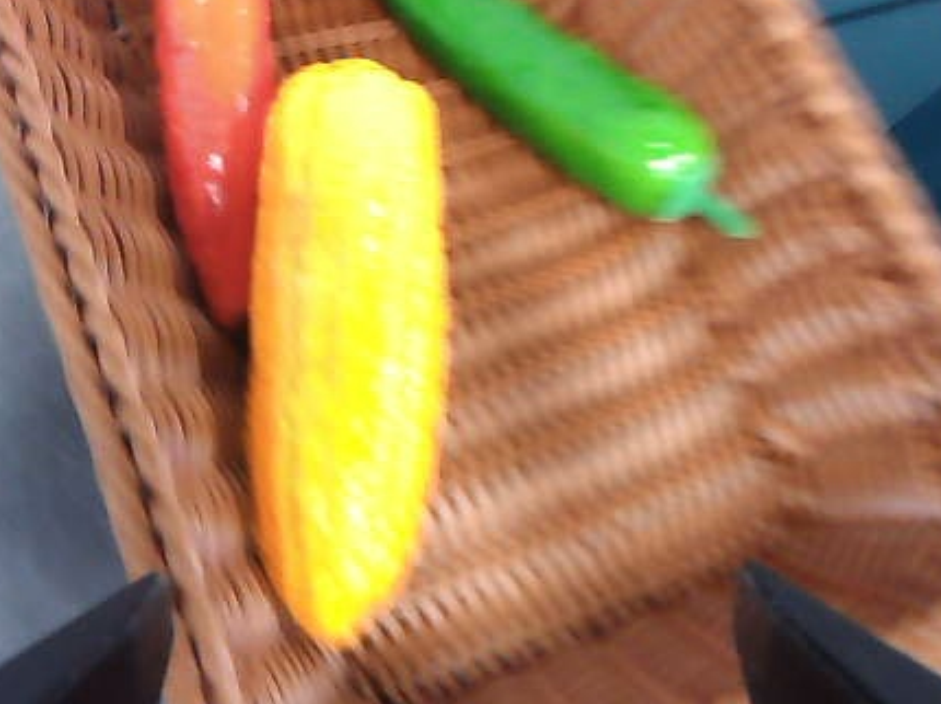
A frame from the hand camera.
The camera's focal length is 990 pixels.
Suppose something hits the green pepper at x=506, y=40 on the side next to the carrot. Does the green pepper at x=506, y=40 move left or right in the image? Right.
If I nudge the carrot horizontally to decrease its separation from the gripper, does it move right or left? Right.
